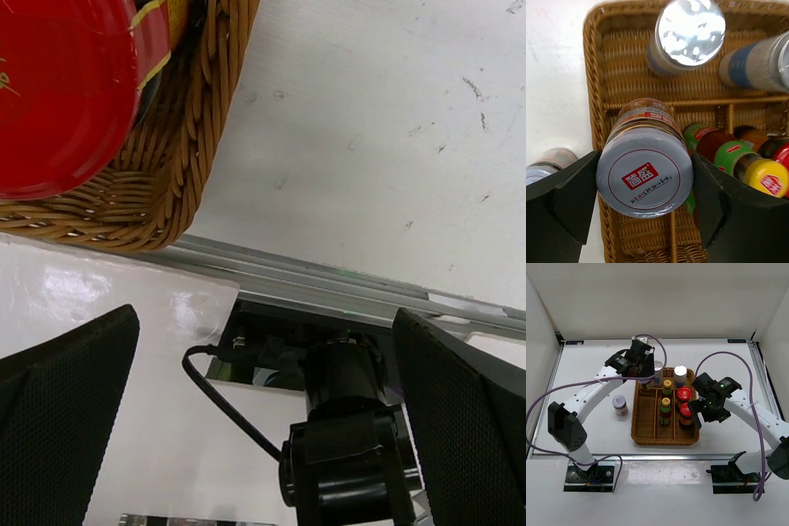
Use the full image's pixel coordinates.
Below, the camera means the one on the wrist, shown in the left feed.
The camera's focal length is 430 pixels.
Q: Please say whether the red cap located at (x=30, y=88) lies to the right of the robot's hand. Reply YES or NO.
A: NO
